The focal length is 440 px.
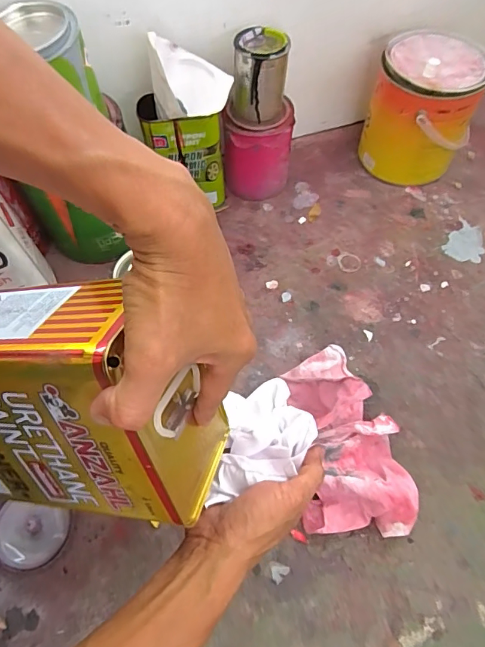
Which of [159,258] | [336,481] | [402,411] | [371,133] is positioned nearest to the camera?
[159,258]

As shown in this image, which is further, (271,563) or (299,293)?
(299,293)

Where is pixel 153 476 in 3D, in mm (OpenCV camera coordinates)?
(-58, 99, 284)

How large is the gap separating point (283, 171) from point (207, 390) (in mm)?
538

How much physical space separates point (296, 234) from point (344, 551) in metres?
0.471

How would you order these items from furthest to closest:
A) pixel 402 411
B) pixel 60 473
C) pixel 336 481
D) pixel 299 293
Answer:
pixel 299 293 > pixel 402 411 > pixel 336 481 > pixel 60 473

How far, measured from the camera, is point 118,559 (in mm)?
505

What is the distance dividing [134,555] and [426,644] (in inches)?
13.01

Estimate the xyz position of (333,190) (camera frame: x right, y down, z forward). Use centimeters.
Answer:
(16.1, -23.6, 79.2)

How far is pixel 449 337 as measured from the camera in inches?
25.42

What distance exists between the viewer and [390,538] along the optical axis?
0.515 metres

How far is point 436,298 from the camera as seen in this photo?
2.219 feet

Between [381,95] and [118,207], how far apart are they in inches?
24.60

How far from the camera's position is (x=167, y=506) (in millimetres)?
300

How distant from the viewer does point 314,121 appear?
82.1 centimetres

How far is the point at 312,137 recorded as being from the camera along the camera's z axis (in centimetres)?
84.9

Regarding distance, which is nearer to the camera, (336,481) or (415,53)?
(336,481)

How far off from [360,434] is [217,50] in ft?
1.912

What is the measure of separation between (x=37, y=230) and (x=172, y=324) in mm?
555

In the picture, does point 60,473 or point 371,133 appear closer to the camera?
point 60,473

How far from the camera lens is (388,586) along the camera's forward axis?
49.4 cm

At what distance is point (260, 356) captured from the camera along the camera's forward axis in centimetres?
63.7

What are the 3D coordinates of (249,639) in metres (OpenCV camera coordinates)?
(0.007, 0.339, 0.471)
